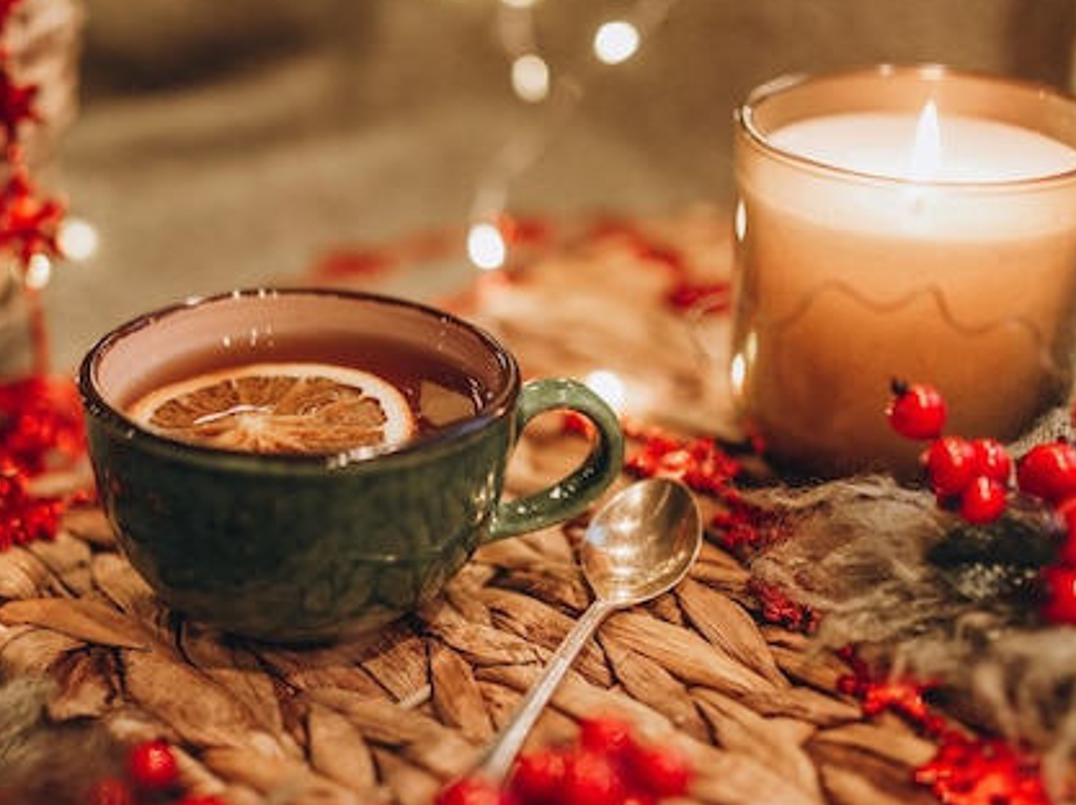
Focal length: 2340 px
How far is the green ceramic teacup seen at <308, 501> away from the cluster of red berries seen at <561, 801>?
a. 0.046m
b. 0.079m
b.
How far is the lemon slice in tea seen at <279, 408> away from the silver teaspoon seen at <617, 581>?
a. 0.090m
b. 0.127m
a.
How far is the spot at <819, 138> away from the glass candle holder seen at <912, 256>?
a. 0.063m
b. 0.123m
a.
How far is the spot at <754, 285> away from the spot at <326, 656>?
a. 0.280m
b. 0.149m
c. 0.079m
b.
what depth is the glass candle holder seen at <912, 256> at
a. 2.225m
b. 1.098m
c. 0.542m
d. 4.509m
c.
